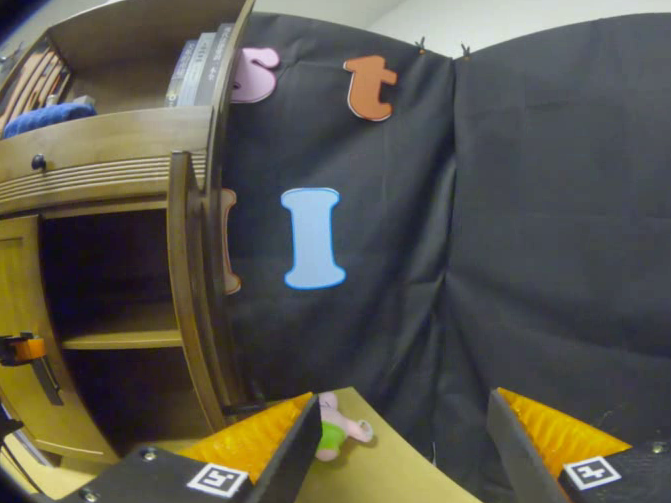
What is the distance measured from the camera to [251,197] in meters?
0.891

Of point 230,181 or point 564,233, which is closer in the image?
point 564,233

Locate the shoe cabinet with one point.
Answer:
(88,168)

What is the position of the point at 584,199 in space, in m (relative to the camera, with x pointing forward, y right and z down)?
(0.580, 0.573, -0.150)

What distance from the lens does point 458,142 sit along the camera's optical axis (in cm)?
96.9

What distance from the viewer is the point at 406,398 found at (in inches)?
42.07

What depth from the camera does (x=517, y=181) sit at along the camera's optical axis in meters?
0.764

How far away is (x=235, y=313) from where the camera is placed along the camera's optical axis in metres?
0.880

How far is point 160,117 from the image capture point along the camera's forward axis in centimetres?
39.1

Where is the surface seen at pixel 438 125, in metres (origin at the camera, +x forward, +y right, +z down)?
(0.990, 0.334, -0.499)

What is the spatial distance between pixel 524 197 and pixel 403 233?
0.393 metres

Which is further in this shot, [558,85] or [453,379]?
[453,379]

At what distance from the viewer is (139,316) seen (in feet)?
1.727

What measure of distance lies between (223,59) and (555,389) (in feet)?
3.695

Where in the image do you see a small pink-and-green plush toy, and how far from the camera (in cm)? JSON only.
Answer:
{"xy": [332, 426], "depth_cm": 61.2}

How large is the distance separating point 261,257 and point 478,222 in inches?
25.48

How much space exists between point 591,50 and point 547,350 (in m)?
0.951

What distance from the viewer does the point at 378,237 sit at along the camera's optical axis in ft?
3.186

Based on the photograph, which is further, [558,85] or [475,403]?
[475,403]
